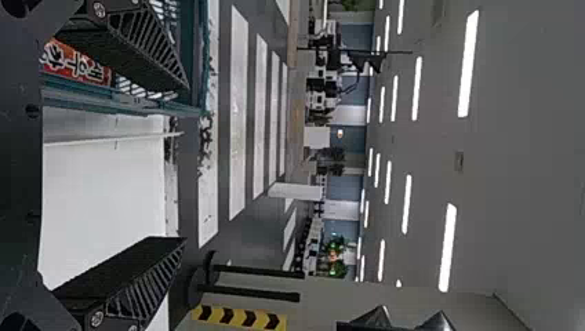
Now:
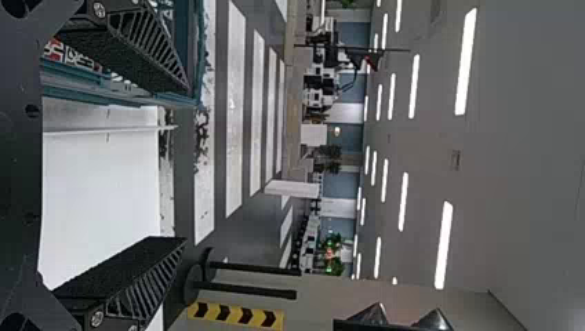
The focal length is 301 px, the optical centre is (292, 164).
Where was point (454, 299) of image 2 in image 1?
[458, 302]
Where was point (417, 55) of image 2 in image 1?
[419, 57]
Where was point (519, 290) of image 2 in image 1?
[524, 292]
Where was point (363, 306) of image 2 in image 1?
[367, 309]
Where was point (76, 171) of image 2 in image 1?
[84, 179]
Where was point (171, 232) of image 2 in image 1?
[175, 235]
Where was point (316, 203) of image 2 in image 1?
[319, 205]
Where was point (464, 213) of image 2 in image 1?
[466, 213]
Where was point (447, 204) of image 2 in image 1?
[451, 206]
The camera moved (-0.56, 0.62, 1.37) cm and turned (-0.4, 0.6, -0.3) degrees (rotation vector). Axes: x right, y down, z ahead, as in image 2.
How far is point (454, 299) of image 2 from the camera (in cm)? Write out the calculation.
In image 1: (458, 302)
Lens distortion: small
With the camera's turn undone = (458, 302) rotated by (0.4, -0.6, 0.3) degrees = (453, 300)
Disparity in x = 453 - 454 = -1 px, too small to triangulate
Depth ≈ 271.6 cm
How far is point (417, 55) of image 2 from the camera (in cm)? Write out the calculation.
In image 1: (419, 57)
Lens distortion: small
With the camera's turn undone = (419, 57) rotated by (0.4, -0.6, 0.3) degrees = (416, 56)
Disparity in x = 416 - 417 = -1 px, too small to triangulate
Depth ≈ 594.3 cm
